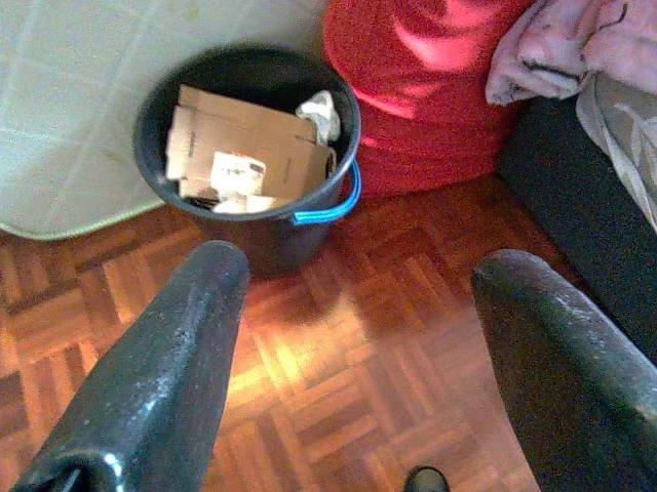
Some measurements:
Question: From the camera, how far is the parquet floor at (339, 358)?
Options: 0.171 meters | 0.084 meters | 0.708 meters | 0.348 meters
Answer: 0.708 meters

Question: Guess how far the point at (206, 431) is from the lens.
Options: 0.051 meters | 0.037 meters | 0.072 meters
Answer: 0.072 meters

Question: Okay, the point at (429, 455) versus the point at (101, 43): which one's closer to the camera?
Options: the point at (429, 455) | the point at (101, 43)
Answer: the point at (101, 43)

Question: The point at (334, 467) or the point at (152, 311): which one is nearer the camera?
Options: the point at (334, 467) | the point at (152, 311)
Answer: the point at (152, 311)

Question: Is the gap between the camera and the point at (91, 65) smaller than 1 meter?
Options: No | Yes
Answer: Yes

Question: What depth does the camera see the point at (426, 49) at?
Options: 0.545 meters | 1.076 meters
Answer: 0.545 meters

